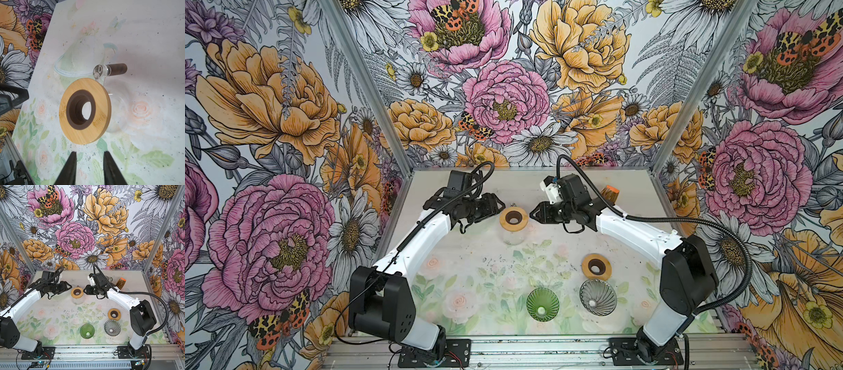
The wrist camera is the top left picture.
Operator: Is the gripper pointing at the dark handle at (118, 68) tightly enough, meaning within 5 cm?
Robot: nope
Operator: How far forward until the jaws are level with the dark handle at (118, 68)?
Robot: 15 cm
